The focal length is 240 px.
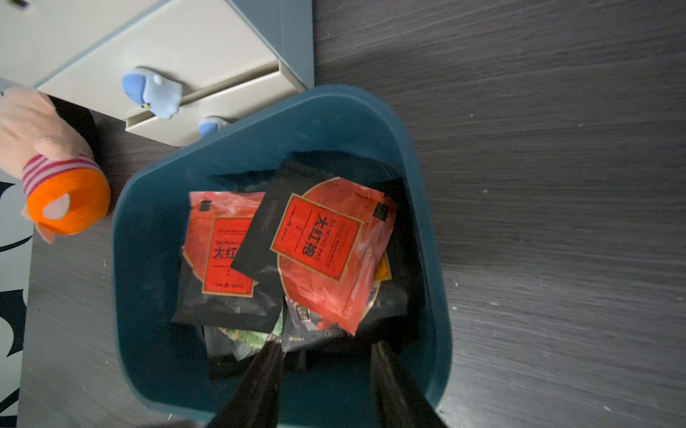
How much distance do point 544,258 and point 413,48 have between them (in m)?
0.155

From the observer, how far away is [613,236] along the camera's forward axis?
127mm

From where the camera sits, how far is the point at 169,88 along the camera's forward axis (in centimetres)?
15.7

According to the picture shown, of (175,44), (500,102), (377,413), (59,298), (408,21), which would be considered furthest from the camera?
(59,298)

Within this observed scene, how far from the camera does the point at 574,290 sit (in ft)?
0.432

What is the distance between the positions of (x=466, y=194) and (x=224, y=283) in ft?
0.549

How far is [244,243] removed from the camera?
155 millimetres

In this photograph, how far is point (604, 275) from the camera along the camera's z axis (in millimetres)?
127

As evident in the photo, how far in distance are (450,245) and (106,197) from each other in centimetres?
39.4

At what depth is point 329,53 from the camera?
20.1 cm

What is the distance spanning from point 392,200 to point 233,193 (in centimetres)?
11.0

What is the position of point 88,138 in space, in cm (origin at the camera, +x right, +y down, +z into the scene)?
(-32.8, -9.6, 32.1)

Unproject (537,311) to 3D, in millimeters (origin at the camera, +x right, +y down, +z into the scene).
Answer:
(118, 52, 138)

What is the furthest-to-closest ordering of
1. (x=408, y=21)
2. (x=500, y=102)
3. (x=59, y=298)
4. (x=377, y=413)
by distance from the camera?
(x=59, y=298) → (x=408, y=21) → (x=500, y=102) → (x=377, y=413)

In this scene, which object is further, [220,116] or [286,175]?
[220,116]

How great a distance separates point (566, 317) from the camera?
0.435 ft

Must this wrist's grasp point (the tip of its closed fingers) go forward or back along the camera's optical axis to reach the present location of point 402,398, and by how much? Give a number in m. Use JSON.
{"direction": "back", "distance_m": 0.030}

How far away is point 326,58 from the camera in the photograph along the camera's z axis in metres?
0.202

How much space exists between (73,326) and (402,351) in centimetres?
49.2

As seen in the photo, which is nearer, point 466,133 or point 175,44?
point 175,44

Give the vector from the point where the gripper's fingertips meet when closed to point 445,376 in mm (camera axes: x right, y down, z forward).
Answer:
(45, 11, 3)

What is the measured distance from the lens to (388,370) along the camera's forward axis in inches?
3.00

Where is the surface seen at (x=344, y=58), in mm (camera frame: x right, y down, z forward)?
(9, -119, 195)

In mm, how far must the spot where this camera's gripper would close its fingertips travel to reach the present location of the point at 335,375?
66

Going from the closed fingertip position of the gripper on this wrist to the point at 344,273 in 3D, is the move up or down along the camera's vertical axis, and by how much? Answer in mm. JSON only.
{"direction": "up", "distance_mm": 20}

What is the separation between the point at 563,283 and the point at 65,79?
0.326 metres

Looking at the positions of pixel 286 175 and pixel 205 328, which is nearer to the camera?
pixel 286 175
